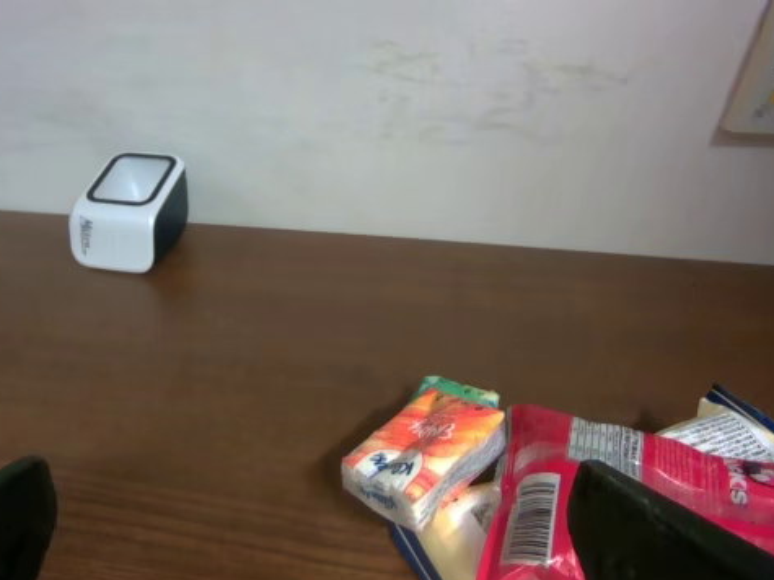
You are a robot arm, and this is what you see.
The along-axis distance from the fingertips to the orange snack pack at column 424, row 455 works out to 13.0 centimetres.
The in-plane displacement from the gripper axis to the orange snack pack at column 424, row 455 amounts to 5.5 centimetres to the right and 10.8 centimetres down.
